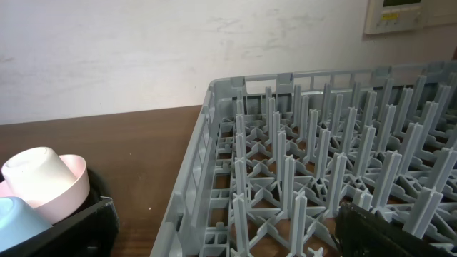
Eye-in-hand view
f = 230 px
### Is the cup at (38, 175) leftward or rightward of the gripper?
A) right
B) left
B)

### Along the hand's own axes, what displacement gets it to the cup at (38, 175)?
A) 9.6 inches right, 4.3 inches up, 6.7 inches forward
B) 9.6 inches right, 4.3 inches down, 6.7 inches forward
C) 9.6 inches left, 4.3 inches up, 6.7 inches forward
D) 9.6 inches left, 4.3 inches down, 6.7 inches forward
D)

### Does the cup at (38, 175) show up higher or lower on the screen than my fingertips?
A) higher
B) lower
A)

